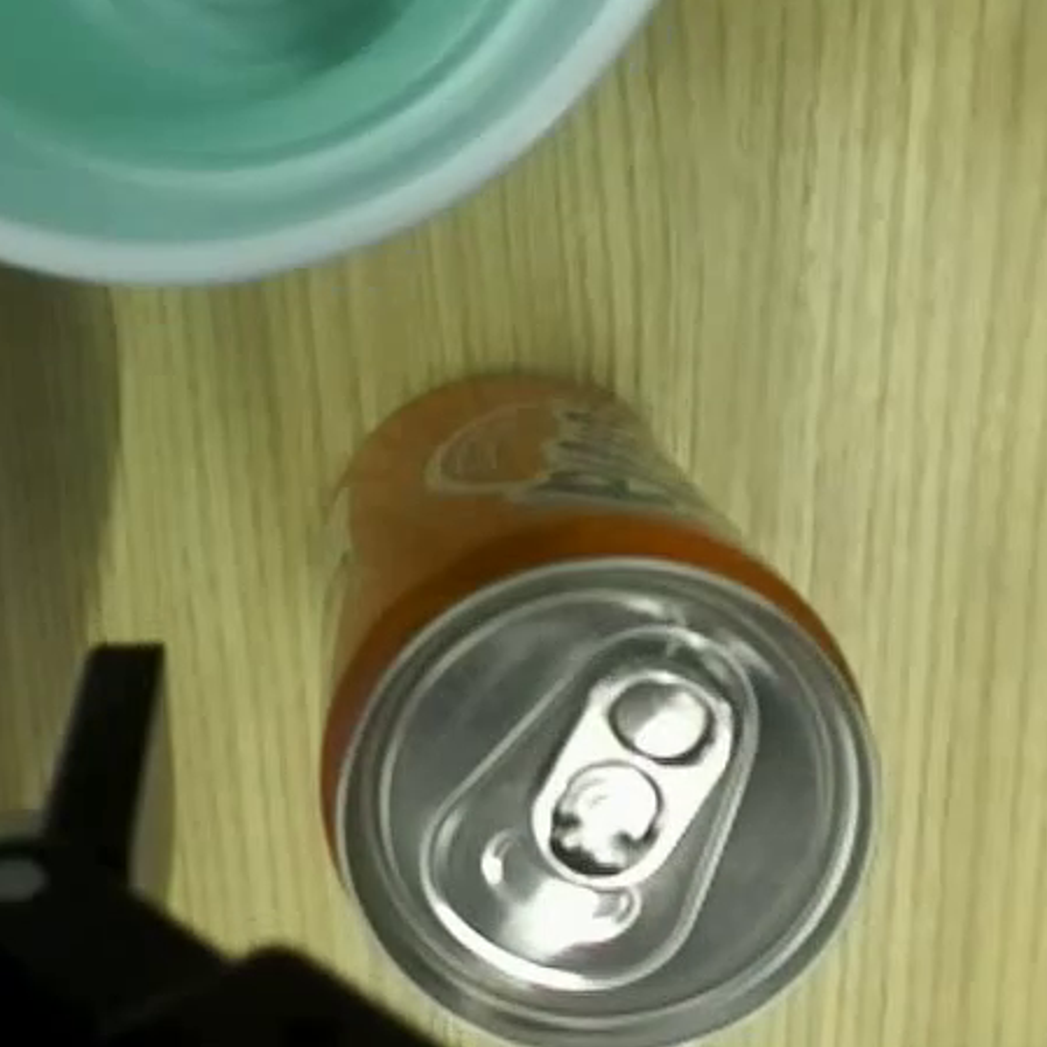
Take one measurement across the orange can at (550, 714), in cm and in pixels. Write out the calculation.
True size: about 5.4 cm
Edges: (329, 705), (869, 727)
Size in the image = sqrt((869 - 329)^2 + (727 - 705)^2) = 540 px
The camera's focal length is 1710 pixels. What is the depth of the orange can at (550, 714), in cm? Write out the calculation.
Distance from the camera = focal length * true size / size in the image = 1710 * 5.4 / 540 = 17.1 cm
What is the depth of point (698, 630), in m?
0.169
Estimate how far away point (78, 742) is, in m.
0.137
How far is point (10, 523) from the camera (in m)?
0.273
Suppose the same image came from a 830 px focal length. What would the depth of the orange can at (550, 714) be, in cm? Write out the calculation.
Distance from the camera = focal length * true size / size in the image = 830 * 5.4 / 540 = 8.3 cm
